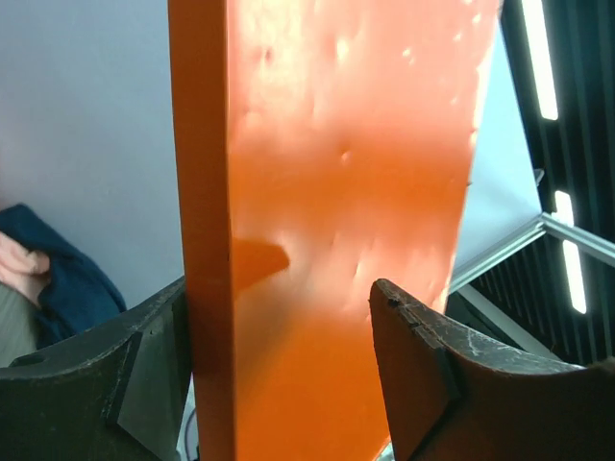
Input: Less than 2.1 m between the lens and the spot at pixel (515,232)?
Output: Yes
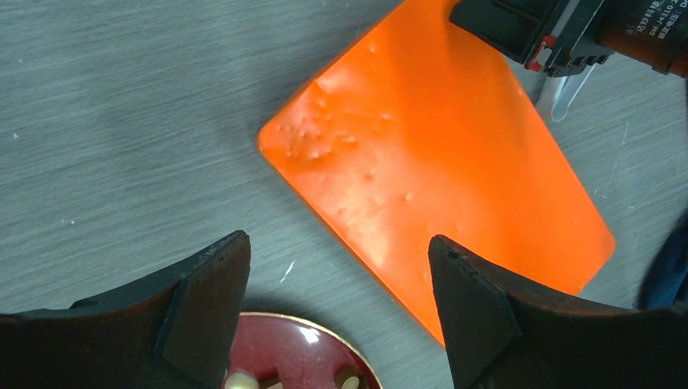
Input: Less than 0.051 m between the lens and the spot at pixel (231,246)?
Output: No
